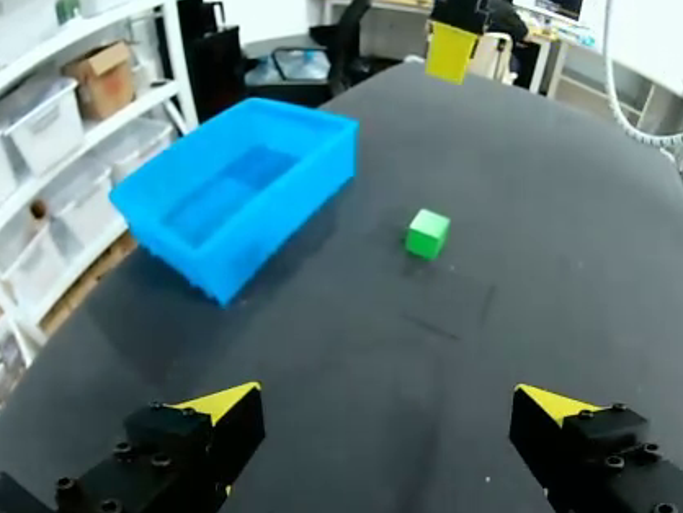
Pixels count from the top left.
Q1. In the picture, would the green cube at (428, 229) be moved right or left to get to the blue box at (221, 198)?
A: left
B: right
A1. A

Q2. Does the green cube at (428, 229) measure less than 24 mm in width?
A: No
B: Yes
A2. A

